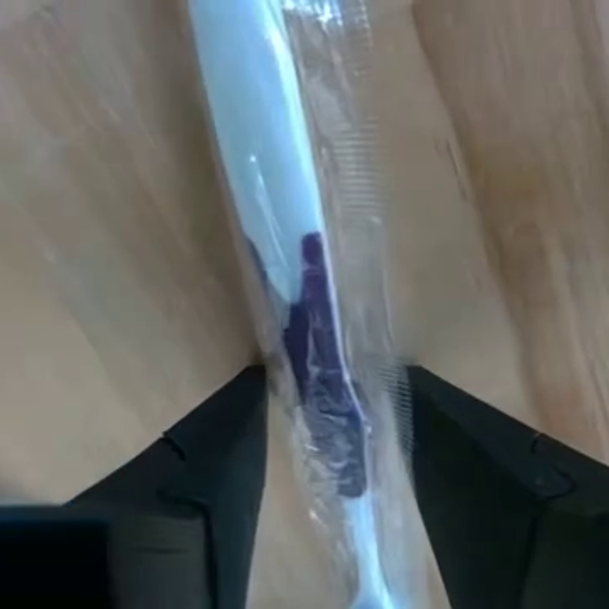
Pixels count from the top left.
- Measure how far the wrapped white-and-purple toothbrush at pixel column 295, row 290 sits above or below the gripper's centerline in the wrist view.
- 0.026 m up
